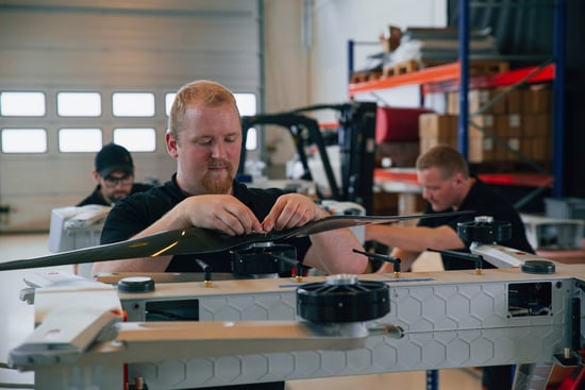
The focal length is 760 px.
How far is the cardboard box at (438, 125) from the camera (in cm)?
750.4
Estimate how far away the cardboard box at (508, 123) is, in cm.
705.9
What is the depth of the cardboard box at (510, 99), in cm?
703.1
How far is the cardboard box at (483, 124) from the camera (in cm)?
701.2
